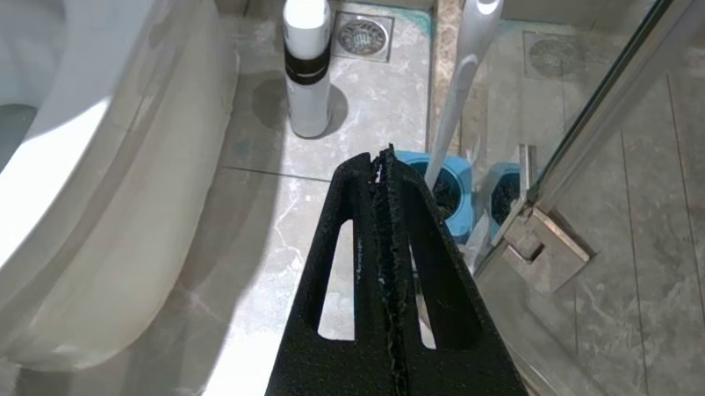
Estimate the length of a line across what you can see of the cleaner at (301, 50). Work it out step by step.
Physical size ≈ 5.5 cm
Edges: (284, 50), (330, 50)
Size in pixels = 330 − 284 = 46 px
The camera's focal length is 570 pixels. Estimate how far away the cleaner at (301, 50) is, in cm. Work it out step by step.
Distance = focal length × physical size / size in pixels = 570 × 5.5 / 46 = 68.2 cm
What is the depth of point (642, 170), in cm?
32.5
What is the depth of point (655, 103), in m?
0.30
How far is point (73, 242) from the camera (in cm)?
39.0
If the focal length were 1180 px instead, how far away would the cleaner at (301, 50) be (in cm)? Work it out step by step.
Distance = focal length × physical size / size in pixels = 1180 × 5.5 / 46 = 141.1 cm
